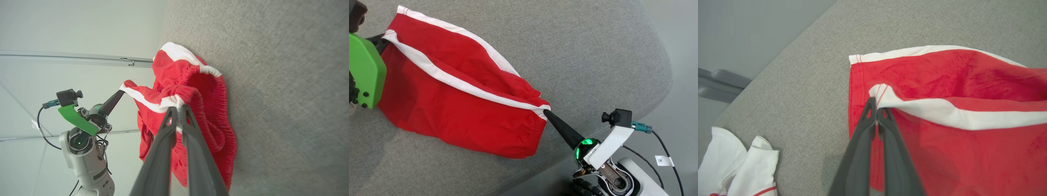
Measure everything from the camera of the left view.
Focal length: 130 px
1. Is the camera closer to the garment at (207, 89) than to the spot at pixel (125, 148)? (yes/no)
yes
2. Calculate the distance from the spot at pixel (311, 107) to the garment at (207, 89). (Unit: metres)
around 0.085 m
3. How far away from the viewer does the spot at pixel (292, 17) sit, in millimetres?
around 79 mm
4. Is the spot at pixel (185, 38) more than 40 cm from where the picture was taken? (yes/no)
no
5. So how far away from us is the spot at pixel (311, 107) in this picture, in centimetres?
around 8.0 cm
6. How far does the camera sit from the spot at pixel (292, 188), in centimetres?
around 9.9 cm
